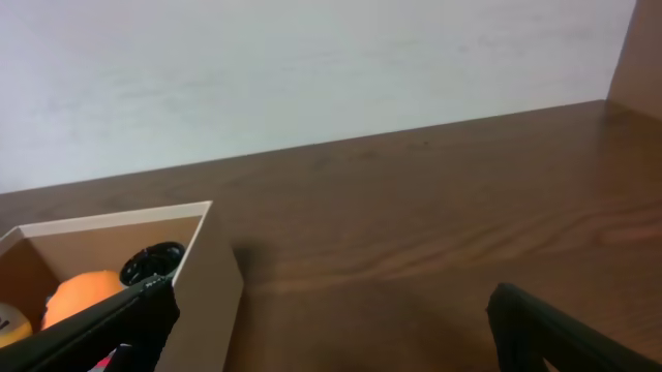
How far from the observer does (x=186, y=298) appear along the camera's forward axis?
0.728 feet

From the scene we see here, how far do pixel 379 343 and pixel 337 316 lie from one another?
0.142 ft

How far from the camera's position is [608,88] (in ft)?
1.985

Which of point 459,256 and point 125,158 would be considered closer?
point 459,256

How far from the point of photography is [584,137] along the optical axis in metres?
0.504

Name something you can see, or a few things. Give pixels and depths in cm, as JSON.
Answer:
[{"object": "brown wooden panel", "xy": [636, 47], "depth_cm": 54.4}, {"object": "plain white wall", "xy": [309, 71], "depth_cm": 55.4}]

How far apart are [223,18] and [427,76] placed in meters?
0.342

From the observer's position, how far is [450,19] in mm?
530

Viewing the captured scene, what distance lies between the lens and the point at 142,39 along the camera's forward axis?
20.16 inches

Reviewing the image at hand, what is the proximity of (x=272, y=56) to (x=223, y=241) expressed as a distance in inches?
13.66

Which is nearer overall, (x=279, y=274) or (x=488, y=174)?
(x=279, y=274)

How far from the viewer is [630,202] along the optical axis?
0.367 metres

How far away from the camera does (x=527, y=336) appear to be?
0.253 ft

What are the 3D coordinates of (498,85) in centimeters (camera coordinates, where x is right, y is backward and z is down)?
(30.0, -58.8, -17.5)

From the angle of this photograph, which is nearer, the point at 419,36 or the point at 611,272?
the point at 611,272

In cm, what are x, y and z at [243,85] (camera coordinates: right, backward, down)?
(-14.0, -55.8, -16.5)

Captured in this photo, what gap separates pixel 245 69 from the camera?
546 mm

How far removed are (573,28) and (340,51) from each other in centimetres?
38.8
